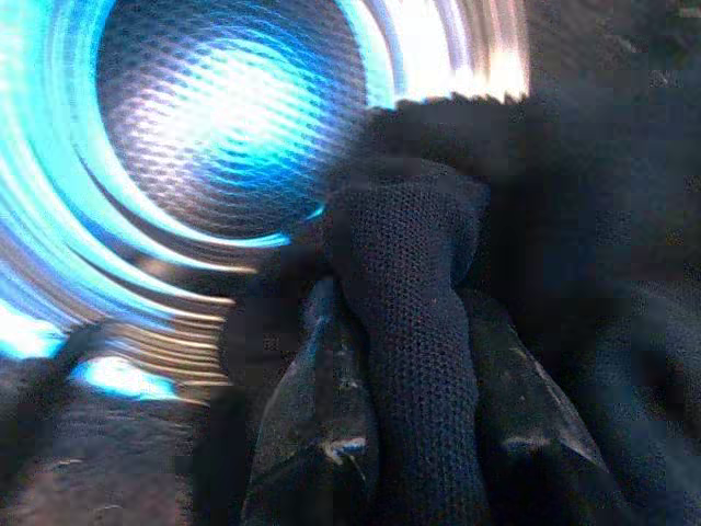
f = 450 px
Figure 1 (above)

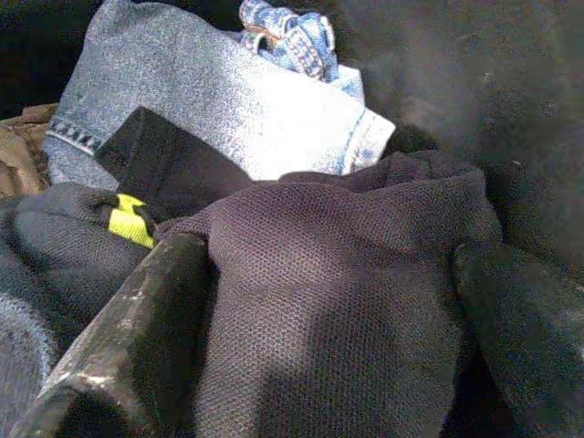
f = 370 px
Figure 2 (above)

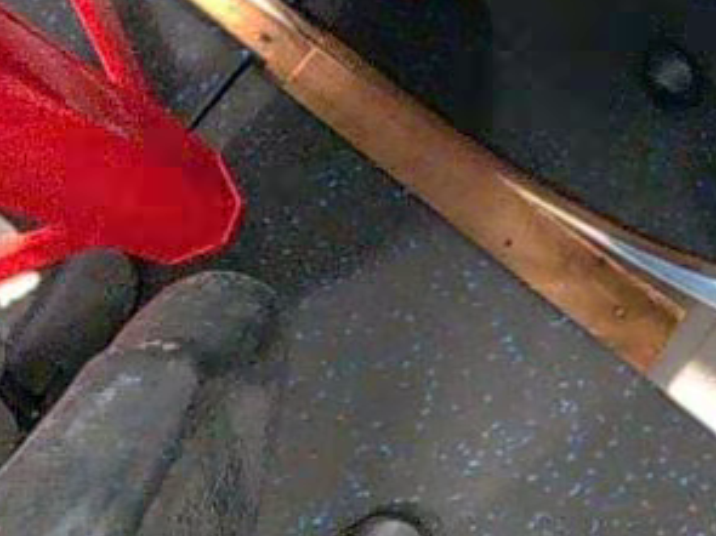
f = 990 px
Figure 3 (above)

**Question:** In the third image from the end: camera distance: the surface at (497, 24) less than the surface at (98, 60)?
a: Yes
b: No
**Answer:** b: No

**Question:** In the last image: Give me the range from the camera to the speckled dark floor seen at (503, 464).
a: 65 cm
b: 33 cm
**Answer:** a: 65 cm

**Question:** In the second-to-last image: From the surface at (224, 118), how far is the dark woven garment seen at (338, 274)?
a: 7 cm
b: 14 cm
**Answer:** b: 14 cm

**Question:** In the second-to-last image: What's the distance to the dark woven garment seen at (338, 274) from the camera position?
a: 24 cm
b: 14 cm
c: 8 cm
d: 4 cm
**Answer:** c: 8 cm

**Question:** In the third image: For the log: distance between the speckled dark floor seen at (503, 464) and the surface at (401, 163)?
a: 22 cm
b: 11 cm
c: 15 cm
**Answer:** a: 22 cm

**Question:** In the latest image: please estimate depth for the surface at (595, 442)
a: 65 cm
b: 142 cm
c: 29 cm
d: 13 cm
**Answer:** a: 65 cm

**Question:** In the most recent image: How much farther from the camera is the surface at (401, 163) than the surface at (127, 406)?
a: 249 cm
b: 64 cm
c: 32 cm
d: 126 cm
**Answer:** b: 64 cm

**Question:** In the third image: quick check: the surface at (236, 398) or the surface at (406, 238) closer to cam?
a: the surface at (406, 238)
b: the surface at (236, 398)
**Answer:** b: the surface at (236, 398)

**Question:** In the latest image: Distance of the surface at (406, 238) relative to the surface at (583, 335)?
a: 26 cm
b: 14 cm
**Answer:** b: 14 cm

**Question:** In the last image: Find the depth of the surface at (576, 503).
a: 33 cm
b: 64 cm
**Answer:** b: 64 cm

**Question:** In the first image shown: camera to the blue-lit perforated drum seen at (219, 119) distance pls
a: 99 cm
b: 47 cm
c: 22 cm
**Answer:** b: 47 cm

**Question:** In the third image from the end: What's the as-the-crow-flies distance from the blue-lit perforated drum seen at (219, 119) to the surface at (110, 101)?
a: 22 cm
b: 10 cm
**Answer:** b: 10 cm

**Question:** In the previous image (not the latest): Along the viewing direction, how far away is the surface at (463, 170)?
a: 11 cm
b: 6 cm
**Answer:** a: 11 cm

